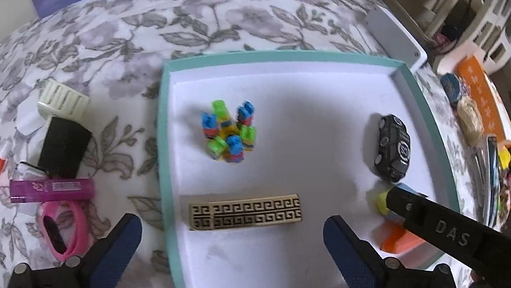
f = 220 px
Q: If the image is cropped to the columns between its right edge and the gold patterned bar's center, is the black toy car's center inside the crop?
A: Yes.
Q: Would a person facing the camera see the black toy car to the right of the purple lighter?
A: No.
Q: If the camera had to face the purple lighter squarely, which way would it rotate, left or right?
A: Left.
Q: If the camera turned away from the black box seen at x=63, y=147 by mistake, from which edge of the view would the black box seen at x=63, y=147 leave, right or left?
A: Left.
